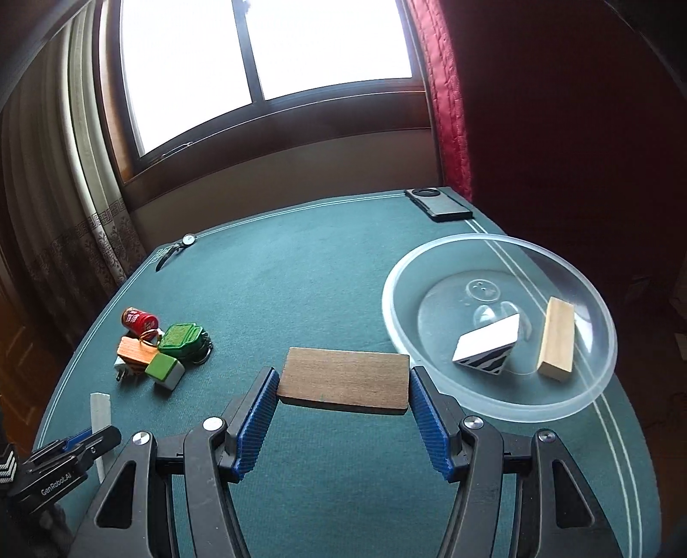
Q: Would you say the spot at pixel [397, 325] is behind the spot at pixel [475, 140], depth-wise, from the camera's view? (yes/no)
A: no
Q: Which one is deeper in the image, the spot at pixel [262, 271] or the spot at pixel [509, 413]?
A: spot at pixel [262, 271]
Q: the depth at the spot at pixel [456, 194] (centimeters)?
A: 48.4
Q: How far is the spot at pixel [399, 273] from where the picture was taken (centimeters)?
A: 24.2
